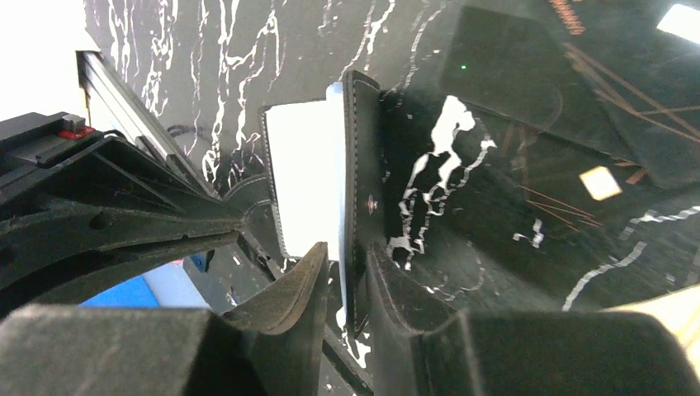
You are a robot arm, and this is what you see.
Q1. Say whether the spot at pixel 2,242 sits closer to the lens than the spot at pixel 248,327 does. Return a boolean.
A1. False

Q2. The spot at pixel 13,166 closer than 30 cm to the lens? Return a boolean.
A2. True

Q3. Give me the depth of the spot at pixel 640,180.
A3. Approx. 12.7 cm.

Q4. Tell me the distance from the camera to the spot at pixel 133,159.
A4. Approx. 18.3 cm.

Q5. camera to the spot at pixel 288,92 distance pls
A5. Approx. 24.7 cm.

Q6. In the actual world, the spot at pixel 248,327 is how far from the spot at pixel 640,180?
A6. Approx. 14.1 cm.

